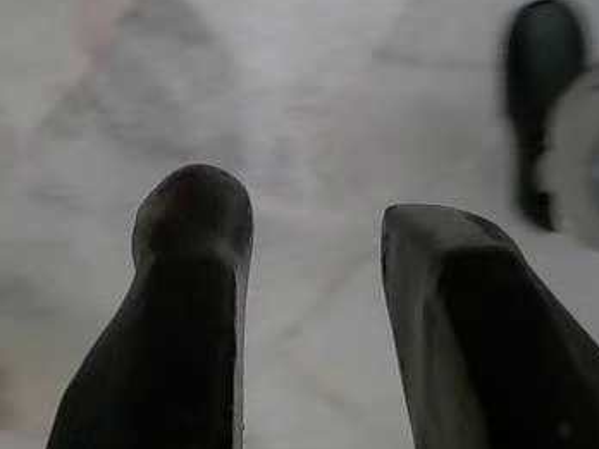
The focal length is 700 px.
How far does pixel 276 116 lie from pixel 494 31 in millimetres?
195

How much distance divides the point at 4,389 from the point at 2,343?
5.9 centimetres

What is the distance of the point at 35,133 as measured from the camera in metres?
0.642

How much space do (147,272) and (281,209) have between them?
559 millimetres

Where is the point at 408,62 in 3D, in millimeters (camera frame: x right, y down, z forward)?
(91, -136, 585)

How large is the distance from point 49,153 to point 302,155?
240 mm

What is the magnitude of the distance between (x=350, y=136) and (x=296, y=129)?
4.7 centimetres

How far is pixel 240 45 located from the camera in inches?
23.25

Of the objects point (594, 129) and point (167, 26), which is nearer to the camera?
point (594, 129)

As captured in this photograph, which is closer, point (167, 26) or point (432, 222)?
point (432, 222)

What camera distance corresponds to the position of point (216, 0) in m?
0.581

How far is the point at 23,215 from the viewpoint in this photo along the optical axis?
0.681 metres

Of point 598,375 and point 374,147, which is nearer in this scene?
point 598,375

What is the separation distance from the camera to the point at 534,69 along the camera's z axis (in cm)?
55.7

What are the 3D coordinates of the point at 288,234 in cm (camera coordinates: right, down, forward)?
(-1.1, 0.9, 63.9)

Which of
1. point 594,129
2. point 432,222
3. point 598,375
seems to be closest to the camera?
point 598,375

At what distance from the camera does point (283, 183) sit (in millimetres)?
624

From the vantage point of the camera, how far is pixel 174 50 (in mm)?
597

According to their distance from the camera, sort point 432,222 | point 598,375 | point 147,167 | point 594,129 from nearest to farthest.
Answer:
1. point 598,375
2. point 432,222
3. point 594,129
4. point 147,167

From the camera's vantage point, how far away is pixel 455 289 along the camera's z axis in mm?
70

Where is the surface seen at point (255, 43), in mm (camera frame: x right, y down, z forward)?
(-38, -154, 589)

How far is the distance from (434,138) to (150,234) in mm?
540

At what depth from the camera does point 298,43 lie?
0.586 metres
